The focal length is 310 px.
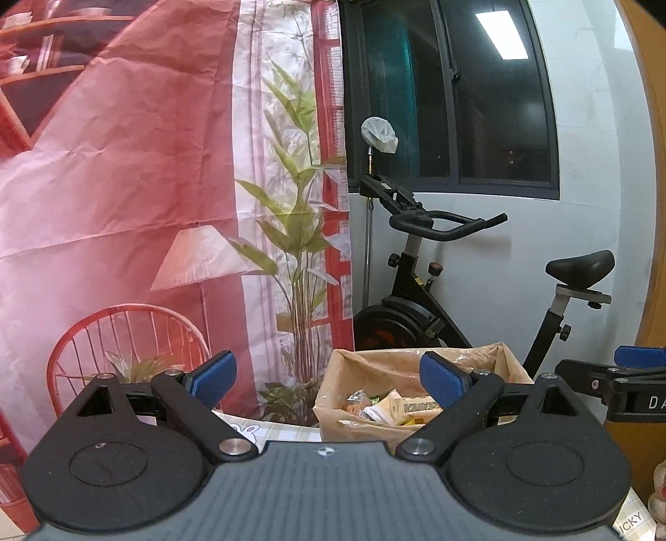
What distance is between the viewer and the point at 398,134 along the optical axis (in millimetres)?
1716

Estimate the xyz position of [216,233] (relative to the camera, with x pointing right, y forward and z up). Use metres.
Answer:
(-0.264, 0.680, 0.114)

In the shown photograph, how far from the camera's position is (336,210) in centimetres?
95.4

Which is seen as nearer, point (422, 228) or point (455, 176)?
point (422, 228)

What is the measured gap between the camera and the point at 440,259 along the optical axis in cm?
147.7

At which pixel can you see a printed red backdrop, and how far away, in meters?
[125,167], 0.500 meters

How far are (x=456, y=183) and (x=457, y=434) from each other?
63.89 inches

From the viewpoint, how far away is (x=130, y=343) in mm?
560

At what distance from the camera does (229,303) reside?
73.4cm

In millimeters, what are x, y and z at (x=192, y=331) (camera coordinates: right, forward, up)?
(-322, 668, -114)

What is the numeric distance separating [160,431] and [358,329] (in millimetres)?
1398

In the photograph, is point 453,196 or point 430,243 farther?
point 430,243

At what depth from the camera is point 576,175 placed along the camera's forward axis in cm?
91.2

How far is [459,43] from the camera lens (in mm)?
1247

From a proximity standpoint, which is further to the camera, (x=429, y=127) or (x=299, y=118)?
(x=429, y=127)

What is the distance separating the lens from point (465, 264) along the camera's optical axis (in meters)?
1.37

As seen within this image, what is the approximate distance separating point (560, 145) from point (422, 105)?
89.0 centimetres

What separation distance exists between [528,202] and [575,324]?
1.883 ft

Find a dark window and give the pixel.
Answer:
(458, 92)
